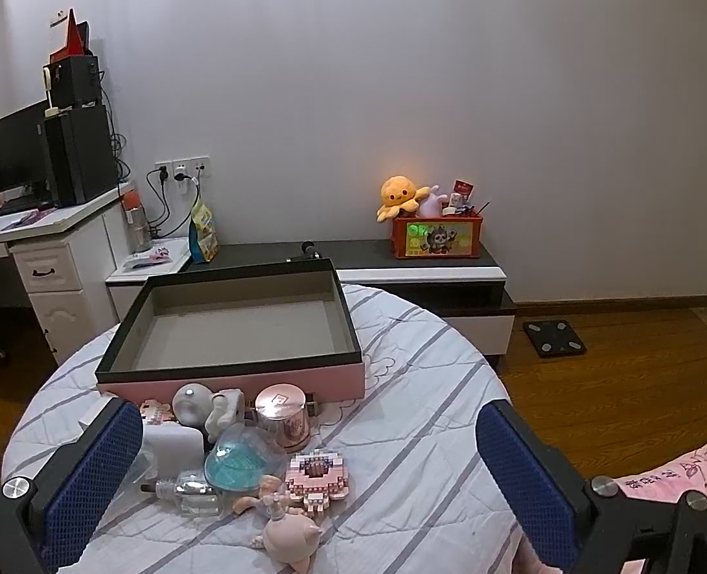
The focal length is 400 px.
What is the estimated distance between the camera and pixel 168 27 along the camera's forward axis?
121.5 centimetres

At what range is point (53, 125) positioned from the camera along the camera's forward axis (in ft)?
3.40

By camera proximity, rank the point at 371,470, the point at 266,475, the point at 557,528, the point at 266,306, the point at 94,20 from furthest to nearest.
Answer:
the point at 94,20, the point at 266,306, the point at 371,470, the point at 266,475, the point at 557,528

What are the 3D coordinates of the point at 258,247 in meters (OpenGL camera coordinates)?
(-0.380, 0.159, -1.582)

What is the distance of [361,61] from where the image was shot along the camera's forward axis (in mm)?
1332

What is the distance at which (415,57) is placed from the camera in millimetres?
1331

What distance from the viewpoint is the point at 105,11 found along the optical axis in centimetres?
114.2

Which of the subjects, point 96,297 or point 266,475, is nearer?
point 266,475

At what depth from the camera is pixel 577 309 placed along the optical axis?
1.80 m

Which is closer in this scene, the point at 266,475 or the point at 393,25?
the point at 266,475

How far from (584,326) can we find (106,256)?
6.958 feet

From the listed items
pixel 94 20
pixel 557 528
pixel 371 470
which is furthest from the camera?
pixel 94 20

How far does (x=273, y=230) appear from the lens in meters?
1.61

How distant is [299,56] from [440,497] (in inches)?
58.32

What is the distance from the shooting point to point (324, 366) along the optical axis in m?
0.38

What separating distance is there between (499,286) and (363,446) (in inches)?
44.52

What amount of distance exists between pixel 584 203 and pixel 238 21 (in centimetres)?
164.3

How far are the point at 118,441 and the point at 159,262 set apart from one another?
1.45 meters

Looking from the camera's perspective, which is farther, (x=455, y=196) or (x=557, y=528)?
(x=455, y=196)

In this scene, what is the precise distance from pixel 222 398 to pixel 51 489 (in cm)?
28.3

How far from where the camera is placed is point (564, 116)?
1422 millimetres

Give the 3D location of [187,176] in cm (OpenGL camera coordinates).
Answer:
(-66.4, 45.3, -148.1)

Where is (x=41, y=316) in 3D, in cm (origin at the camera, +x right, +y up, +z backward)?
(-116.4, -11.1, -116.5)
